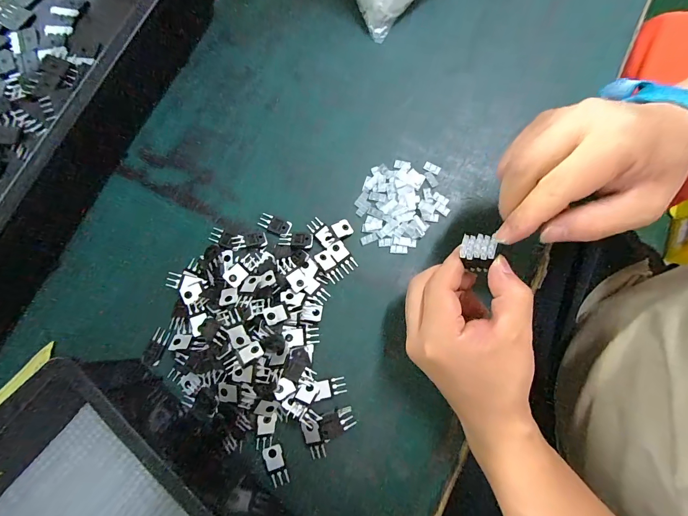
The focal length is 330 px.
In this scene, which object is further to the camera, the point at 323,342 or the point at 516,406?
the point at 323,342

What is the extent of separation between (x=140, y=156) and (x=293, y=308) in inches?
9.06

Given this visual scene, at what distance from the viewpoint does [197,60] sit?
35.5cm

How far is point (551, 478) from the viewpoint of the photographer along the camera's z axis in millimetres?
211

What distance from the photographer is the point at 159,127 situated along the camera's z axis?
0.340 metres

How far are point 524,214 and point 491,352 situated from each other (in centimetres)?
9.0

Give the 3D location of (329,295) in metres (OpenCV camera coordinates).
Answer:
(-0.013, 0.033, 0.294)

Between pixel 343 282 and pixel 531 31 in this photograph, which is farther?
pixel 531 31

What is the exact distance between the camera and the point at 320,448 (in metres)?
0.267

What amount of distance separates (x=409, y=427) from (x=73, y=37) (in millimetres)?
529

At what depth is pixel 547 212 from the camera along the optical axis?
0.648 feet

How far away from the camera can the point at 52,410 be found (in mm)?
257

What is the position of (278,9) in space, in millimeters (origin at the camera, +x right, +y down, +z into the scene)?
(-74, -281, 371)

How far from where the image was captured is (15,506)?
24.6 centimetres

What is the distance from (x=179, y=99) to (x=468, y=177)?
0.310 metres

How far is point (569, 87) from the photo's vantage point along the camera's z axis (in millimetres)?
907

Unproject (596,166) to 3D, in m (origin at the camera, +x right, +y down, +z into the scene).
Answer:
(0.140, -0.051, 0.182)

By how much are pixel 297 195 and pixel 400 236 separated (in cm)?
10.7

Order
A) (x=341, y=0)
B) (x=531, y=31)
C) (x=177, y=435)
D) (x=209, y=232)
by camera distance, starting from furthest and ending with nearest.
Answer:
(x=531, y=31) → (x=341, y=0) → (x=209, y=232) → (x=177, y=435)

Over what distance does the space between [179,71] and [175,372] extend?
31.0cm

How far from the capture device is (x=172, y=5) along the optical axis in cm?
34.0

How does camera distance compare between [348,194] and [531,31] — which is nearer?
[348,194]

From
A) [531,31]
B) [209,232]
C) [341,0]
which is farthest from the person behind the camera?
[531,31]
